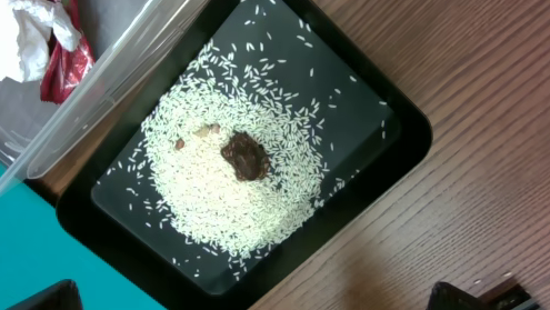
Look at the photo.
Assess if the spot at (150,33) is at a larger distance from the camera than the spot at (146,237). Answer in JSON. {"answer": false}
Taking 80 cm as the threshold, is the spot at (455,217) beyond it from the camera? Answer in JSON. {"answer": false}
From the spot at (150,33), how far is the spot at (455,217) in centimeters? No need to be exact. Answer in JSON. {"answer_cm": 30}
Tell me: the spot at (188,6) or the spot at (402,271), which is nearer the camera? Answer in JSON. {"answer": "spot at (188,6)"}
